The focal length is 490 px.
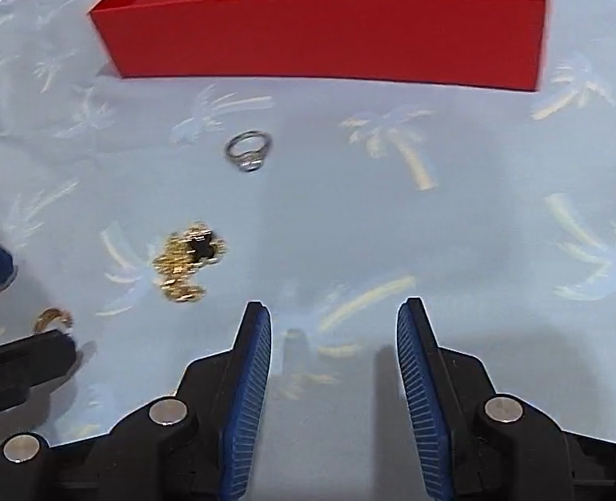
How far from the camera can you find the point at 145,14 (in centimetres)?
22.8

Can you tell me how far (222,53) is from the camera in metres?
0.237

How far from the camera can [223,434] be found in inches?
3.20

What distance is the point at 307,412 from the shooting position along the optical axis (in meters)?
0.141

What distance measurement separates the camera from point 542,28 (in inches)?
6.77

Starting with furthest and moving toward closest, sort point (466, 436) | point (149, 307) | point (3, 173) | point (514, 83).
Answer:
point (3, 173)
point (514, 83)
point (149, 307)
point (466, 436)

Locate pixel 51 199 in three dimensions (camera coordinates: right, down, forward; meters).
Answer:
(-0.126, -0.022, 0.220)

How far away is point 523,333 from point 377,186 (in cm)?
7.9

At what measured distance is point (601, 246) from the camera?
150mm

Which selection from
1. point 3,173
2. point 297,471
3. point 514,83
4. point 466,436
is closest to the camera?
point 466,436

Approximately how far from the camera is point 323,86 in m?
0.230

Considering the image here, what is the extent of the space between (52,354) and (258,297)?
0.240ft

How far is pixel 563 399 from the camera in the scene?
4.93 inches

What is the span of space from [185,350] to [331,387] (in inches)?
2.00

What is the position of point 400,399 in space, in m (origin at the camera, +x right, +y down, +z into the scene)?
(0.026, 0.044, 0.138)

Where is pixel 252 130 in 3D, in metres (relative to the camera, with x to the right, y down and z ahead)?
(-0.026, -0.054, 0.221)

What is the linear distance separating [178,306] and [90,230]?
65 millimetres

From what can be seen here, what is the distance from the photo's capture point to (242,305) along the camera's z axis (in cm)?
16.7

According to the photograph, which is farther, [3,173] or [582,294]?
[3,173]

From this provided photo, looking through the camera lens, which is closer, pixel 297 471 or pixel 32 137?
pixel 297 471

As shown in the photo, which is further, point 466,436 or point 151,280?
point 151,280

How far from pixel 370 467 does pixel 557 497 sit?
7.5 cm

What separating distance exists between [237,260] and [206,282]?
1.4 cm
